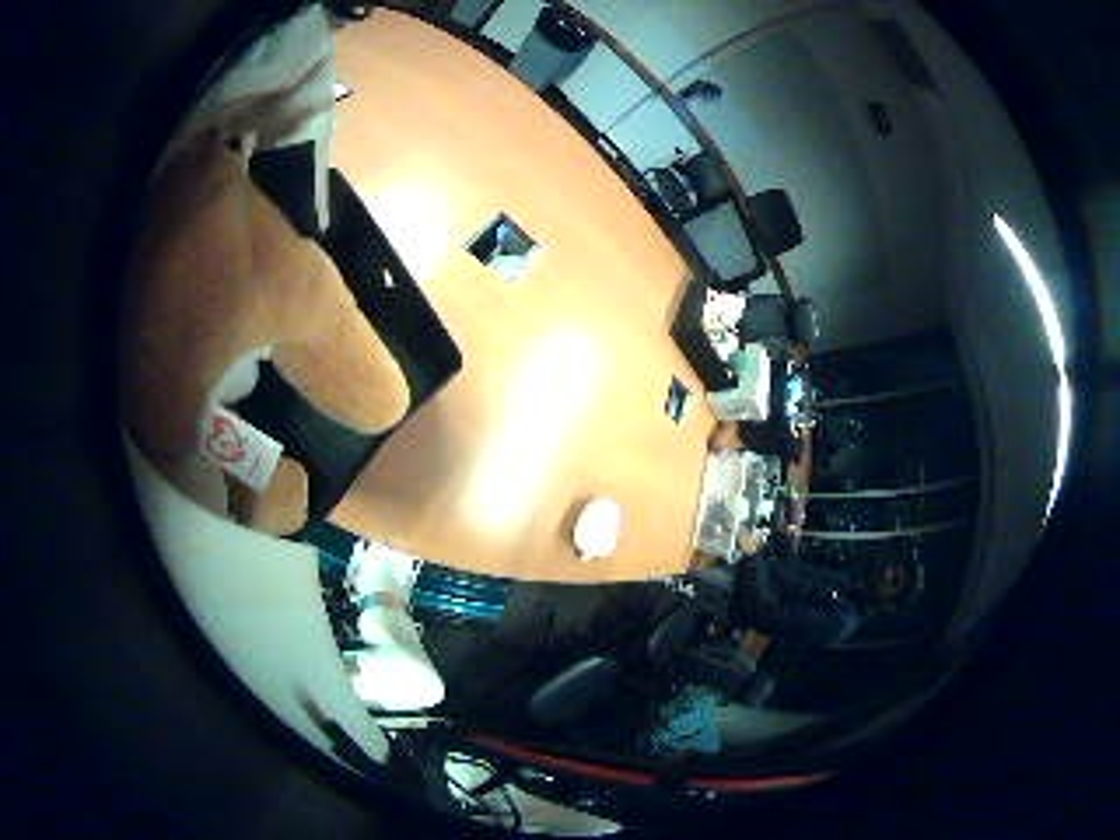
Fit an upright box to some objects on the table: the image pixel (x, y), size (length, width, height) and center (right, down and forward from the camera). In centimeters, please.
white round object: [596, 530]; [13.7, 10.3, 10.1]; [7.2, 26.3, 64.5] cm

